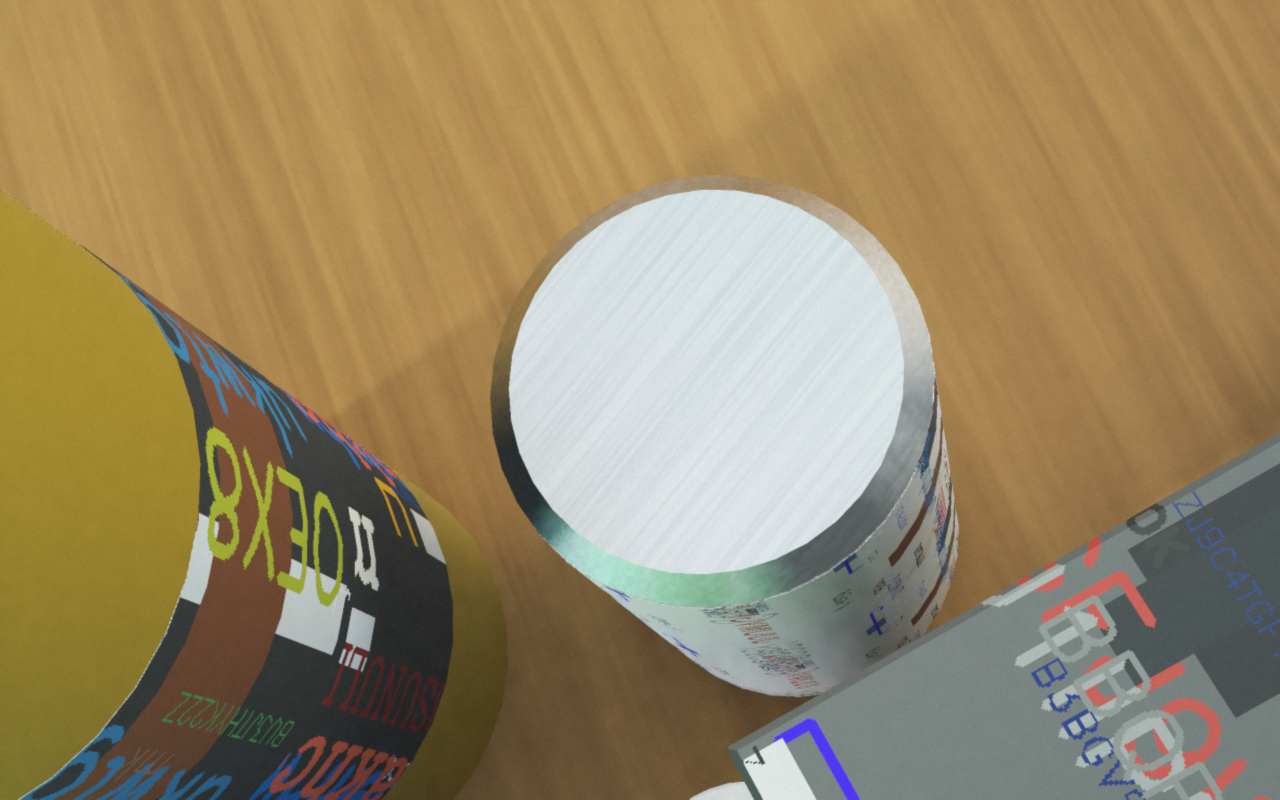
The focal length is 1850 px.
Tell me the distance from the viewpoint to the can at (734, 429). (in centimetres) Roughly is fine. Return JSON.
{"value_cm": 27}
Tell me the distance from the camera to the point at (314, 419). (in centimetres) Roughly is fine. Return JSON.
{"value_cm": 32}
please estimate depth for the point at (678, 476)
(in centimetres) Roughly is fine. Return JSON.
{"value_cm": 27}
